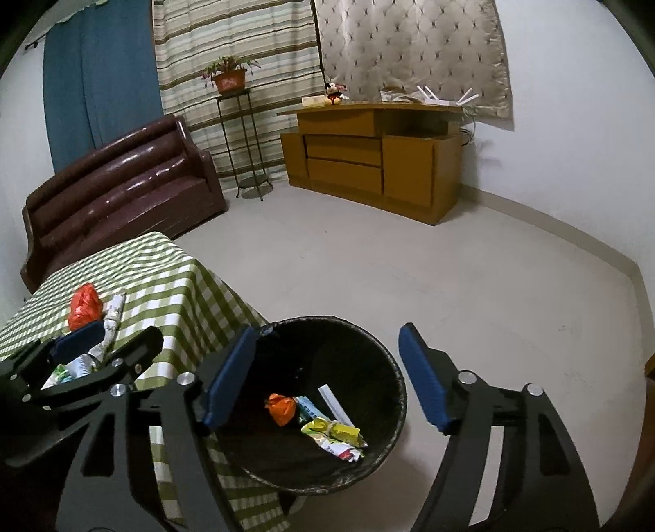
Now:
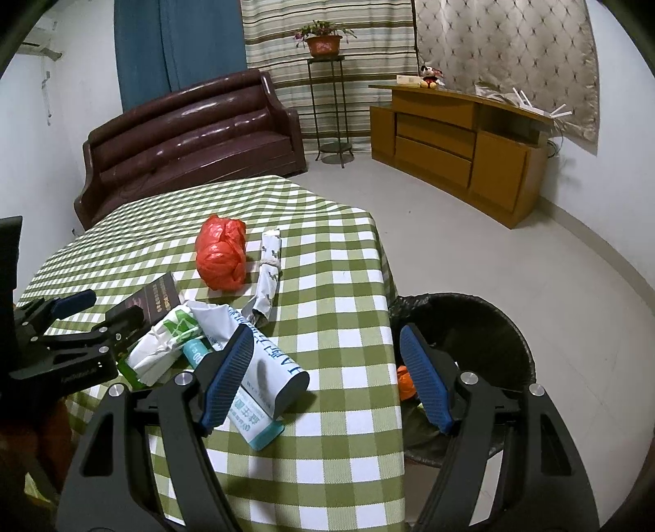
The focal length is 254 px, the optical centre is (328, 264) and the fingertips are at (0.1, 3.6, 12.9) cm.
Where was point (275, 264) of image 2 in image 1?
[113, 318]
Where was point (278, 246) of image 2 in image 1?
[120, 303]
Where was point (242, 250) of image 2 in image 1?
[93, 311]
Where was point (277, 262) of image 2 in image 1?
[116, 317]
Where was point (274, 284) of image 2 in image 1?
[109, 335]
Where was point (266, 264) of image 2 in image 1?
[108, 319]
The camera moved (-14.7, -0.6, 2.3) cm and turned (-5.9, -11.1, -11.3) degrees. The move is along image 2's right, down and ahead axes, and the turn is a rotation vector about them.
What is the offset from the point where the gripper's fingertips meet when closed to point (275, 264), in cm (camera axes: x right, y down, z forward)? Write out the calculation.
In image 1: (113, 318)
Lens distortion: too large to triangulate
Depth by eye ≈ 21.2 cm
Right of the camera = (x − centre x) × depth ÷ focal length = (275 − 328) × 21.2 ÷ 254 = -4.4 cm
Down from the camera = (y − centre y) × depth ÷ focal length = (264 − 264) × 21.2 ÷ 254 = 0.0 cm
Offset = (right, down, depth) − fingertips = (-4.4, 0.0, 21.2) − (0.1, 3.6, 12.9) = (-4.5, -3.6, 8.3) cm
Between the fingers? no
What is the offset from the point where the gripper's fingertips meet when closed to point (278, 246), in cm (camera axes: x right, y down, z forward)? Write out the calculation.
In image 1: (120, 303)
Lens distortion: too large to triangulate
Depth by eye ≈ 23.4 cm
Right of the camera = (x − centre x) × depth ÷ focal length = (278 − 328) × 23.4 ÷ 254 = -4.6 cm
Down from the camera = (y − centre y) × depth ÷ focal length = (246 − 264) × 23.4 ÷ 254 = -1.7 cm
Offset = (right, down, depth) − fingertips = (-4.6, -1.7, 23.4) − (0.1, 3.6, 12.9) = (-4.7, -5.3, 10.5) cm
Between the fingers? no
